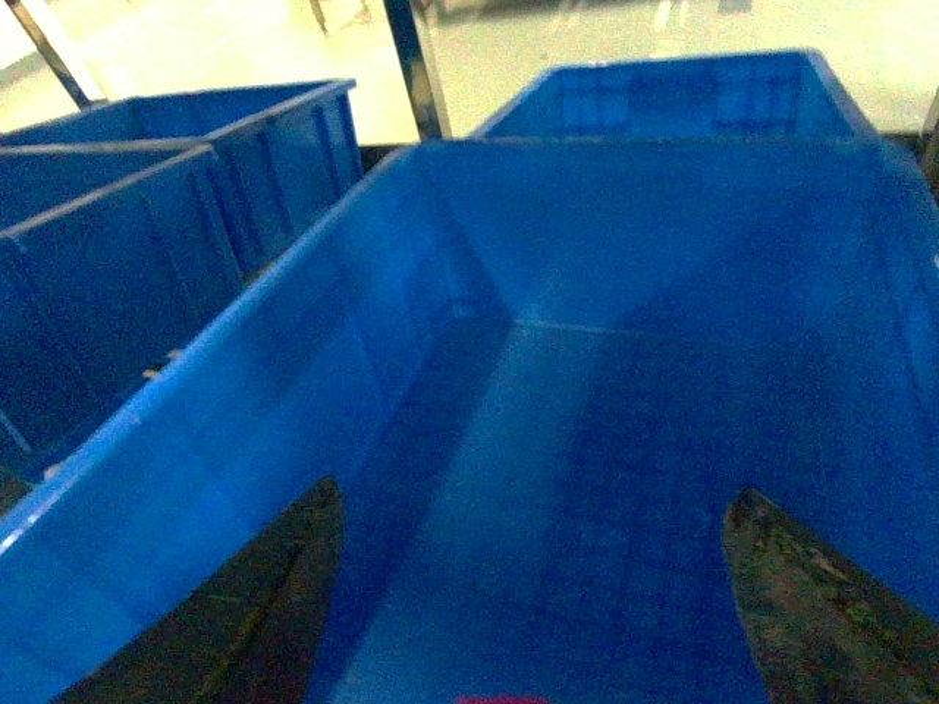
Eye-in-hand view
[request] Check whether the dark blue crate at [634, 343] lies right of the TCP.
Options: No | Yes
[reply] Yes
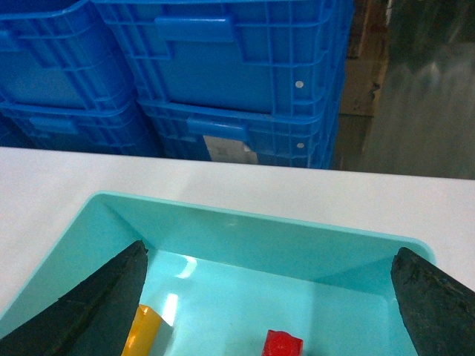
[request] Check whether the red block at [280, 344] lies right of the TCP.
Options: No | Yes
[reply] Yes
